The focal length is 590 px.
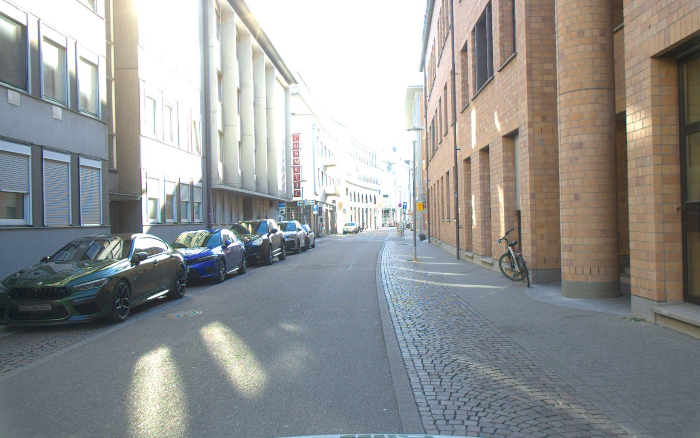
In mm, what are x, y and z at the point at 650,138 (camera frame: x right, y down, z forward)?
(4049, -1007, 8076)

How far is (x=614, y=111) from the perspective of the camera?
1048 cm

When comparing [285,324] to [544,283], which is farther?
[544,283]

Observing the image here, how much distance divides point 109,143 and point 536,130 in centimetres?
1127

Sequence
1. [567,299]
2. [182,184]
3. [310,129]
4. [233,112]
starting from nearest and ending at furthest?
[567,299] → [182,184] → [233,112] → [310,129]

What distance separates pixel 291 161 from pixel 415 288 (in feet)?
114

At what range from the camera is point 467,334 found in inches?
305

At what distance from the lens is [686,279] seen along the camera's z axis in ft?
25.9

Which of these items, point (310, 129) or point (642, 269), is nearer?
point (642, 269)

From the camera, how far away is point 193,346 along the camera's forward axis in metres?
7.26

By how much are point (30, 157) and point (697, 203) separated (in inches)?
490

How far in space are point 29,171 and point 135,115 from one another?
21.1 feet

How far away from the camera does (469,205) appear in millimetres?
21350

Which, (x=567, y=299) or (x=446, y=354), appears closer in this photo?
(x=446, y=354)

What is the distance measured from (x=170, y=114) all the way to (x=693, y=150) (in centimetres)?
1811

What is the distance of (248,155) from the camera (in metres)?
33.1

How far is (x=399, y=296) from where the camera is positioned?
11897 millimetres

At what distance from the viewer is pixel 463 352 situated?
21.9 feet

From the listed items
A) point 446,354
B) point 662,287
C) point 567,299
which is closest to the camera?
point 446,354

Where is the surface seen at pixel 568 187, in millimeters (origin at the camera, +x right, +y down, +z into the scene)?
(3876, -480, 10733)

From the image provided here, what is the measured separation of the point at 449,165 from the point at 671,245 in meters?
18.4

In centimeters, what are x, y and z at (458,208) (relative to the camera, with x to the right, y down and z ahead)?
(426, -28, 2431)

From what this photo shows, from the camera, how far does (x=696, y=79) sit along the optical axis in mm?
7905
